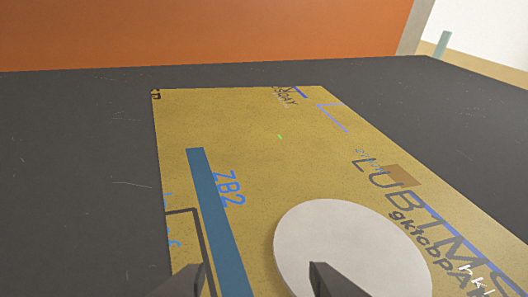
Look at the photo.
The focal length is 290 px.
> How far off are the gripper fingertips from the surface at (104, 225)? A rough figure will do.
114 mm
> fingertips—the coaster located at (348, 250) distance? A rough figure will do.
76 mm
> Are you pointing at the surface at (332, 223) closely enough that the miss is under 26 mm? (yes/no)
no
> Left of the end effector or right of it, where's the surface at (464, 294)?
right
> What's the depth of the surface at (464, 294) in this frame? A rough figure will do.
186 mm
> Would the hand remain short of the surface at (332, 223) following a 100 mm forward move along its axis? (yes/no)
no
